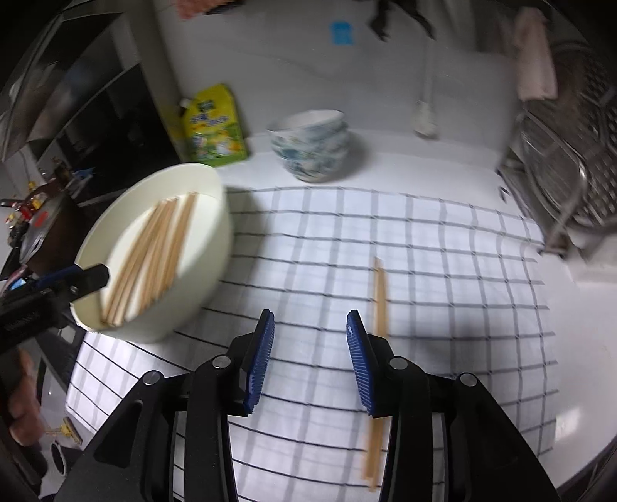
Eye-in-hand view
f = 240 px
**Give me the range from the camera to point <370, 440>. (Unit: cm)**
16.7 cm

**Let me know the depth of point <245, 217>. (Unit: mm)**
340 mm

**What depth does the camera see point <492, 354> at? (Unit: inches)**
7.4 in

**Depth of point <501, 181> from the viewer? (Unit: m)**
0.343 m

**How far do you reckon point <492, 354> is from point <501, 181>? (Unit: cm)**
36.1 cm

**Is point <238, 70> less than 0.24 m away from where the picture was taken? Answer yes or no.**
No

